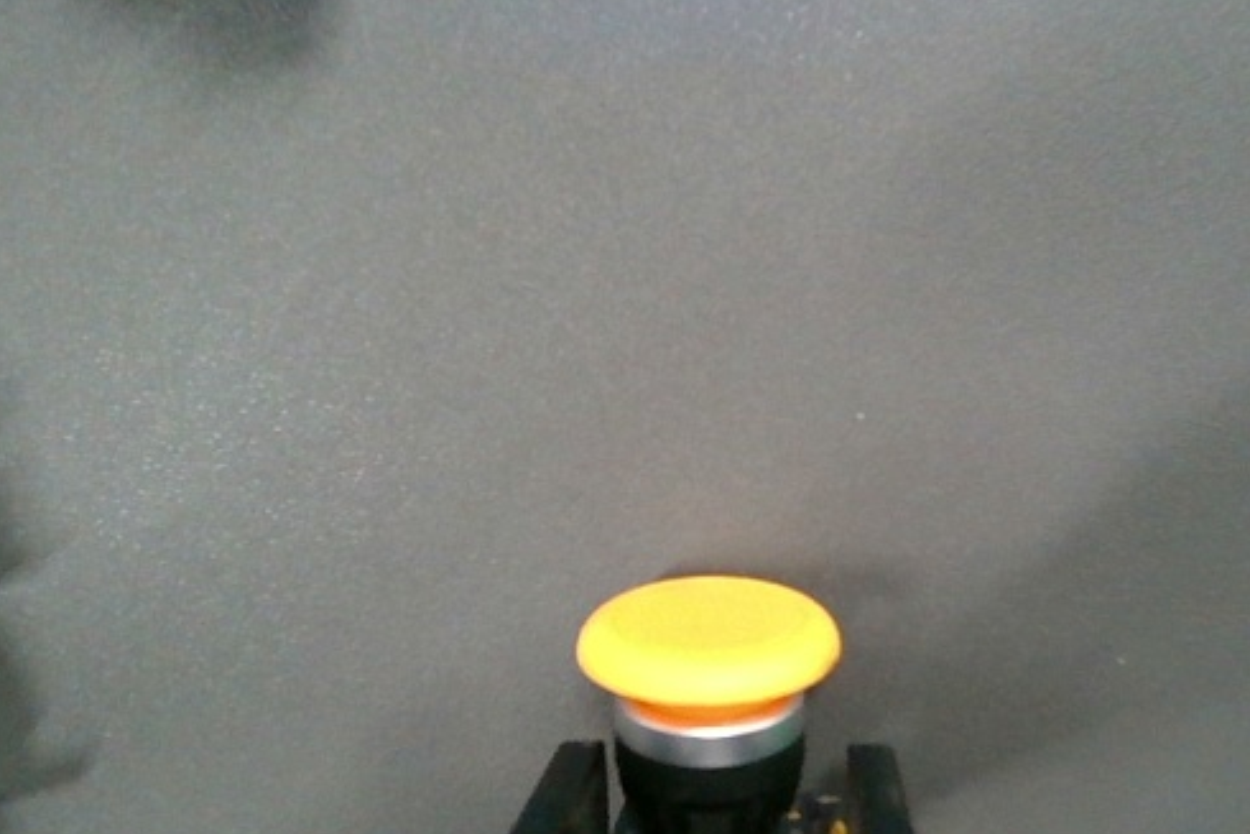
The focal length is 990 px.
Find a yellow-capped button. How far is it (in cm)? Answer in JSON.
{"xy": [692, 641], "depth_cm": 13.8}
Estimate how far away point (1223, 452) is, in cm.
16.6
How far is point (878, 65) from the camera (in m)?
0.155
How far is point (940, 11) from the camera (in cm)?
15.4
